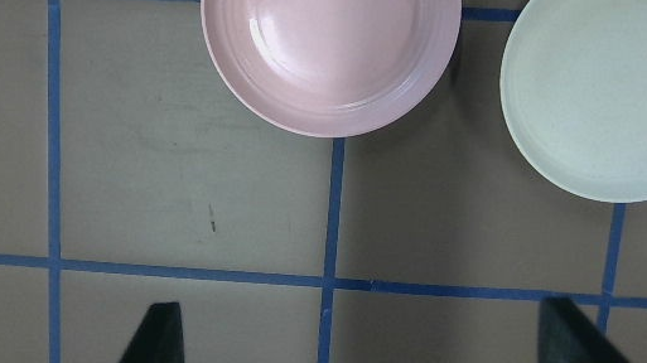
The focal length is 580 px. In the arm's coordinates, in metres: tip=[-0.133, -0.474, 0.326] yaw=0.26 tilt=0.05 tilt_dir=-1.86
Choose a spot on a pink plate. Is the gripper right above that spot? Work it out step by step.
Pink plate: pixel (331, 3)
Going straight down, the gripper lands at: (336, 112)
Offset right in the image ~ -0.004 m
Offset up in the image ~ 0.091 m
Image right, in the arm's axes = (cos(yaw), sin(yaw)) = (cos(0.26), sin(0.26)) = (0.966, 0.257)
Image up, in the arm's axes = (-sin(yaw), cos(yaw)) = (-0.257, 0.966)
Move = offset right * image right + offset up * image up = -0.004 * (0.966, 0.257) + 0.091 * (-0.257, 0.966) = (-0.027, 0.087) m
New position = tip + move = (-0.133, -0.474) + (-0.027, 0.087) = (-0.160, -0.387) m
Length of the move = sqrt((-0.027)**2 + 0.087**2) = 0.091 m
Lined up (within 0.02 m)? 0.091 >= 0.02, so no
